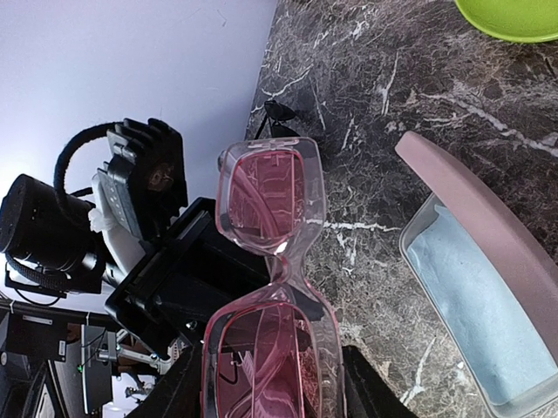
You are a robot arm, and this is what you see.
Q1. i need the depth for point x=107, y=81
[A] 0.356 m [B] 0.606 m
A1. [B] 0.606 m

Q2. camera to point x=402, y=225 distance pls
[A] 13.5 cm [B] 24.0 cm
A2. [B] 24.0 cm

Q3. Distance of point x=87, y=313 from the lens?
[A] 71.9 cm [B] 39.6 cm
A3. [A] 71.9 cm

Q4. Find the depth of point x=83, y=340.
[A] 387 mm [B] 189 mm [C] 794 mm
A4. [C] 794 mm

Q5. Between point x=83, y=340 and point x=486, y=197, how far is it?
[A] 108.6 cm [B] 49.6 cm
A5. [A] 108.6 cm

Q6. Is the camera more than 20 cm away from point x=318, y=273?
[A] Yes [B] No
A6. [A] Yes

